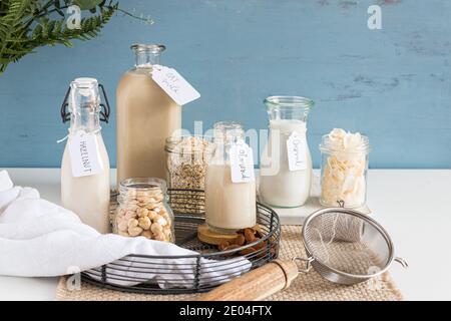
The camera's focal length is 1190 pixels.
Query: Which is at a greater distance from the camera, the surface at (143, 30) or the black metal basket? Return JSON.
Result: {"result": "surface at (143, 30)"}
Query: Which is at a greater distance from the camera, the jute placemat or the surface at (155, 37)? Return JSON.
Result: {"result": "surface at (155, 37)"}
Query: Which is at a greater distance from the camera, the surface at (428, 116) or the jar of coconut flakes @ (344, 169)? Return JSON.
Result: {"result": "surface at (428, 116)"}
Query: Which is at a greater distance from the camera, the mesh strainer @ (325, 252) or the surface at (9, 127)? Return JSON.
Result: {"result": "surface at (9, 127)"}
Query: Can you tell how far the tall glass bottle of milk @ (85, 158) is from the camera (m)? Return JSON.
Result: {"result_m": 1.44}
